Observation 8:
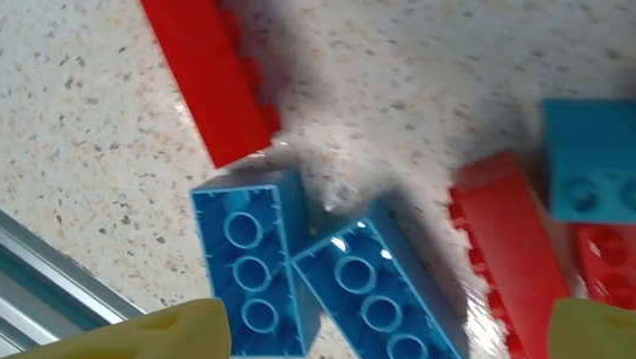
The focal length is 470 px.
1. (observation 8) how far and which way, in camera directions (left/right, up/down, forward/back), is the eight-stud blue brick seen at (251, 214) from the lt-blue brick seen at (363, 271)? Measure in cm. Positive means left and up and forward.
+3.7, +1.9, -0.2
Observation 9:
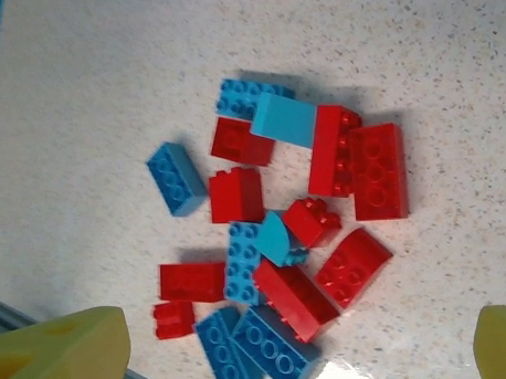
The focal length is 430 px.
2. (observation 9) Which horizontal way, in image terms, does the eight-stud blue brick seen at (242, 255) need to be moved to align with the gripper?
right
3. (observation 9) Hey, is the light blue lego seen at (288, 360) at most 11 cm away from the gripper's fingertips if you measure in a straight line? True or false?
false
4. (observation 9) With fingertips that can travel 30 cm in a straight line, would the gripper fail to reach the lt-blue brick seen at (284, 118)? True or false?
false
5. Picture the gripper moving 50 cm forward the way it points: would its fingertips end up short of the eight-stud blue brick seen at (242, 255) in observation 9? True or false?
false
